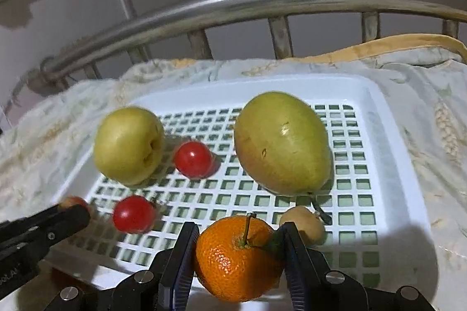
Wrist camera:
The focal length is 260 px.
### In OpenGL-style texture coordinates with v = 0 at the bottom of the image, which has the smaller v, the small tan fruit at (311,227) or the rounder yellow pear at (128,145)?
the small tan fruit

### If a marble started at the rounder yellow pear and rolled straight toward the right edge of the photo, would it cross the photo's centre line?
yes

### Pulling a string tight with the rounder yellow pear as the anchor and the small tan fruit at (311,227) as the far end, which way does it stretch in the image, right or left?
right

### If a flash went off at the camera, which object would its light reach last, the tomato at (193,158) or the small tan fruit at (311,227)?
the tomato

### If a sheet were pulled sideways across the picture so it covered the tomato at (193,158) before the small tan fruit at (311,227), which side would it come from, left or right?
left

